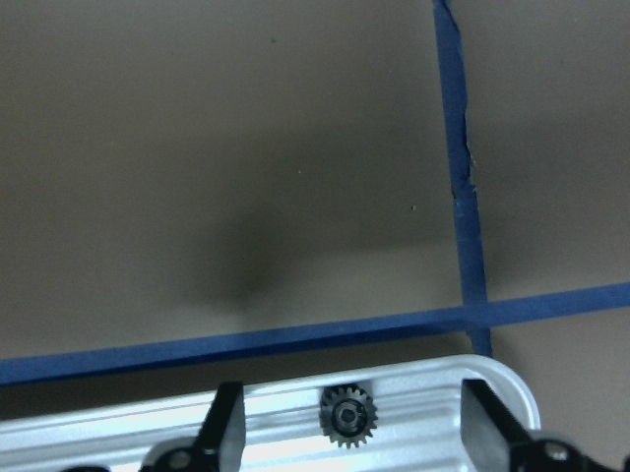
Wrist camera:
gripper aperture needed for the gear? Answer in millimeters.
Probably around 20mm.
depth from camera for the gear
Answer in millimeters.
The gear sits about 167mm away.
